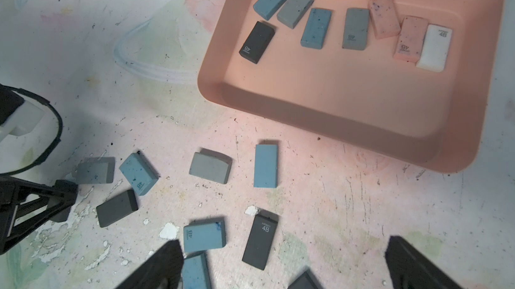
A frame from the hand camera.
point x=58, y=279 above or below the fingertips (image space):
below
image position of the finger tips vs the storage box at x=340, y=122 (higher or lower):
lower
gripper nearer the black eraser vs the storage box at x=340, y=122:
the black eraser
